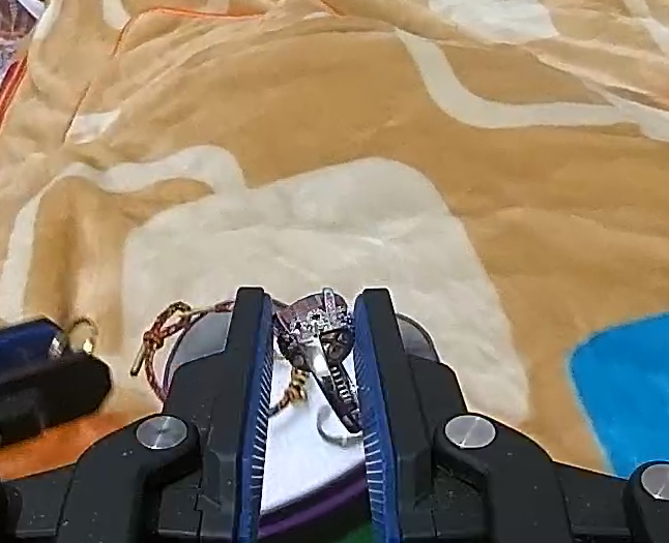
depth of the spot at pixel (568,82): 35.4 centimetres
the spot at pixel (377,315) ↔ the spot at pixel (37,268) distance: 25.9 centimetres
line length the spot at pixel (568,82) to the spot at pixel (124,441): 34.8 centimetres
proximity winner the spot at pixel (377,315) vs the spot at pixel (393,244): the spot at pixel (377,315)
more distant: the spot at pixel (37,268) or the spot at pixel (124,441): the spot at pixel (37,268)
the spot at pixel (478,65) camera distance: 35.8 centimetres
